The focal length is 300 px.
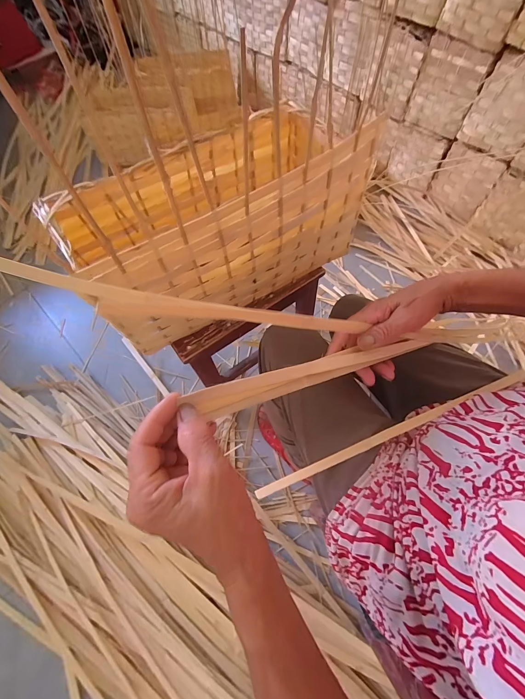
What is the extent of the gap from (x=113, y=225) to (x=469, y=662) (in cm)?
61.5

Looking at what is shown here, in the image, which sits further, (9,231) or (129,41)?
(129,41)

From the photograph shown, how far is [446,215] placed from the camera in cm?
109.9

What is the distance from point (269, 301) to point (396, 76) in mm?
954

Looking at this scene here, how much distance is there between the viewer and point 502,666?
0.18 metres

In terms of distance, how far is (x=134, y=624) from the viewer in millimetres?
631

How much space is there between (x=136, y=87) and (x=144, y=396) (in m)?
1.21

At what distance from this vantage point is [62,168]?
5.046ft

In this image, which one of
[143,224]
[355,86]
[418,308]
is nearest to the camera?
[418,308]

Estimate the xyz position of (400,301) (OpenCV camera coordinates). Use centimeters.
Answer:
(16.1, -5.6, 34.4)

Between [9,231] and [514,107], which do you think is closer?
[514,107]

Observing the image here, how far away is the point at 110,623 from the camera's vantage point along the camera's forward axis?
2.083ft

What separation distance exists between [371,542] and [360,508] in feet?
0.11

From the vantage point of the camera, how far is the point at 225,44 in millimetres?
1411

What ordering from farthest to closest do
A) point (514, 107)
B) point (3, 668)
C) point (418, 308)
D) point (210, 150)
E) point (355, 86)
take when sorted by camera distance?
point (355, 86) > point (514, 107) > point (3, 668) > point (210, 150) > point (418, 308)

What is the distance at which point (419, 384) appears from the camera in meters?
0.43

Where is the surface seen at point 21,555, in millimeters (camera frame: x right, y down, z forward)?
(-572, 488, 701)

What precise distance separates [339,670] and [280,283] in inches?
30.19

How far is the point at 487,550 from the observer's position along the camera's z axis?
219mm

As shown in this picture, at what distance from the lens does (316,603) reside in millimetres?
634

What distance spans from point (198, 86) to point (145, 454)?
1693 mm

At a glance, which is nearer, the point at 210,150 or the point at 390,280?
the point at 210,150

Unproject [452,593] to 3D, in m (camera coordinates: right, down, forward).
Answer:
(0.153, 0.198, 0.239)
